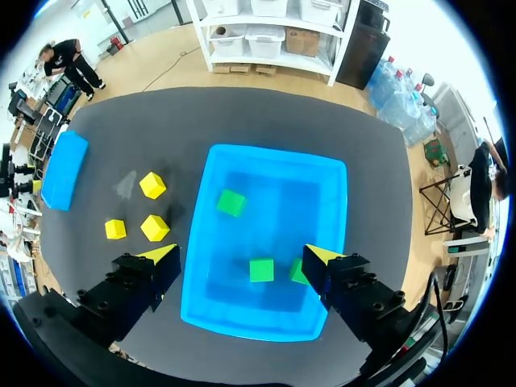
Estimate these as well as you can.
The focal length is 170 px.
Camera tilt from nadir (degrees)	12 deg
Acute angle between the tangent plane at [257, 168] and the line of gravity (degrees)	1 deg
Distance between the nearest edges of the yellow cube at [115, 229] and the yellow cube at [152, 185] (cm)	8.3 cm
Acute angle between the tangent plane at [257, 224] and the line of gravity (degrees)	89 deg
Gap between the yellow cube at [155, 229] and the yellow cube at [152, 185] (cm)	3.1 cm
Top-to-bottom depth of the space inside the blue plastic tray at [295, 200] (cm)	7.0 cm
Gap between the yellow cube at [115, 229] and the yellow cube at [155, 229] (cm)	6.1 cm
